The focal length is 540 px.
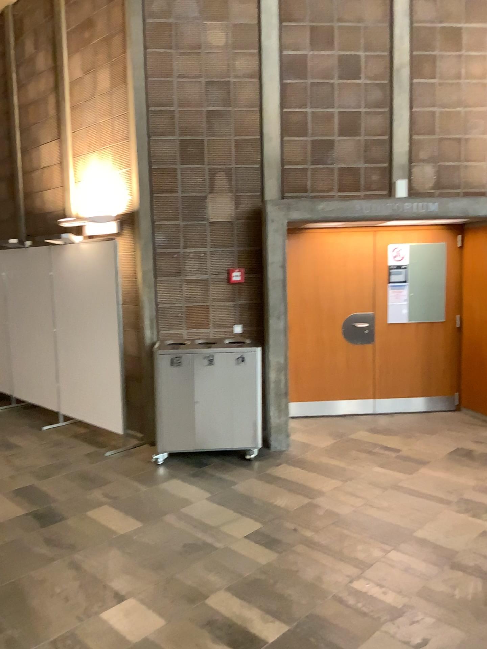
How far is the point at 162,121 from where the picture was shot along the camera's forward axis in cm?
489

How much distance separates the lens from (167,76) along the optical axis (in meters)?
4.86

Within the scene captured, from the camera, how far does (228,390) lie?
4.58 m

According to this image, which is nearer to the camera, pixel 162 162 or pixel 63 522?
pixel 63 522

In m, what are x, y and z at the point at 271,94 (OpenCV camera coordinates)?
(0.26, -2.03, 4.89)

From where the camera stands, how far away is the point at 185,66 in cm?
486

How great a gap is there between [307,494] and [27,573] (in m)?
1.90

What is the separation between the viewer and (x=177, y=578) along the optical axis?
9.50ft

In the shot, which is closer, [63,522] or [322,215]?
[63,522]

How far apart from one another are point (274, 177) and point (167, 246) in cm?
116

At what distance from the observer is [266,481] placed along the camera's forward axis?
13.6 feet

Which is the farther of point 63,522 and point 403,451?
point 403,451

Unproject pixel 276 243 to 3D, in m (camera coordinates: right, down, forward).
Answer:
(0.30, -0.65, 4.73)

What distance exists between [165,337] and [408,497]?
2.46 m

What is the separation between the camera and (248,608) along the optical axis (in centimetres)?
262

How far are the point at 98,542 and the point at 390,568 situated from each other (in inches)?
67.7

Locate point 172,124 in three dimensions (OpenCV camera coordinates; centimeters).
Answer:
(-64, -176, 489)

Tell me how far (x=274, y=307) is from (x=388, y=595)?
8.53ft

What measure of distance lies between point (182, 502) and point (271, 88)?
3.62m

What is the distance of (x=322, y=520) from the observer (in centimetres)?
351

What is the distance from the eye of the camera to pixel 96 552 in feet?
10.4
